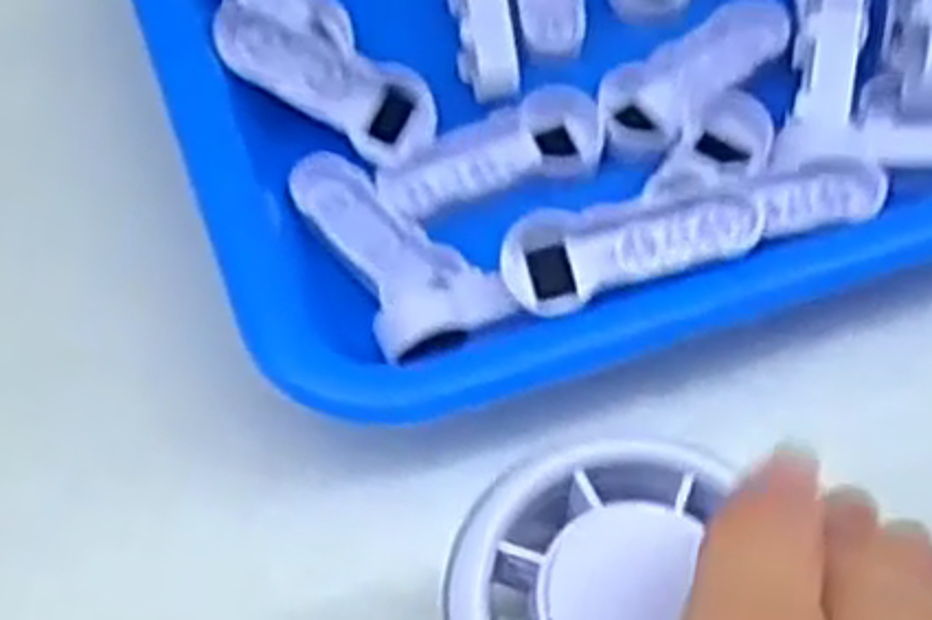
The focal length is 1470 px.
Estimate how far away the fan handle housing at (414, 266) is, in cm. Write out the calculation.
Edges: (324, 153), (441, 350)
Actual size ≈ 4.7 cm
Size in the image = √((441 − 324)² + (350 − 153)²) = 229 px
Distance from the camera = focal length × actual size ÷ size in the image = 1470 × 4.7 ÷ 229 = 30.2 cm
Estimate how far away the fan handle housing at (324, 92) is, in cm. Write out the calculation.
Edges: (213, 43), (436, 133)
Actual size ≈ 5.2 cm
Size in the image = √((436 − 213)² + (133 − 43)²) = 240 px
Distance from the camera = focal length × actual size ÷ size in the image = 1470 × 5.2 ÷ 240 = 31.9 cm
